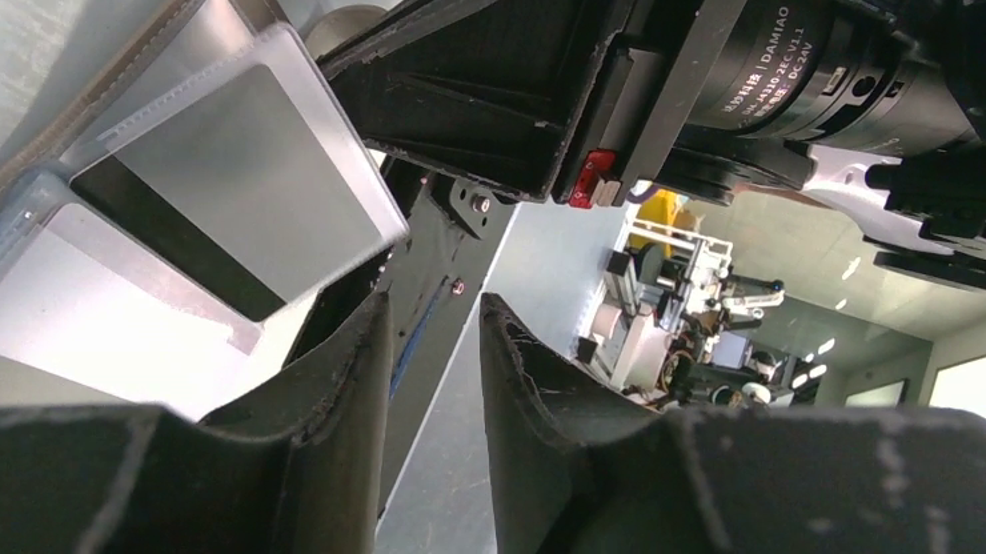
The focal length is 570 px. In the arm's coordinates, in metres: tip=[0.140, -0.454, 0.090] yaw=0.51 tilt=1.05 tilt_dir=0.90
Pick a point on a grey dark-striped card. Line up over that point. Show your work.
Grey dark-striped card: pixel (259, 181)
Where the gripper would land: (263, 240)
Gap right in the image ~ 0.001 m
Gap up in the image ~ 0.021 m
Image right, in the arm's axes = (cos(yaw), sin(yaw)) = (cos(0.51), sin(0.51)) = (0.873, 0.488)
Image up, in the arm's axes = (-sin(yaw), cos(yaw)) = (-0.488, 0.873)
Move = gap right * image right + gap up * image up = 0.001 * (0.873, 0.488) + 0.021 * (-0.488, 0.873) = (-0.009, 0.019) m
Target = tip + move = (0.140, -0.454) + (-0.009, 0.019) = (0.131, -0.435) m
Distance to move = sqrt((-0.009)**2 + 0.019**2) = 0.021 m
Lined up to begin with (within 0.02 m)? 0.021 >= 0.02, so no
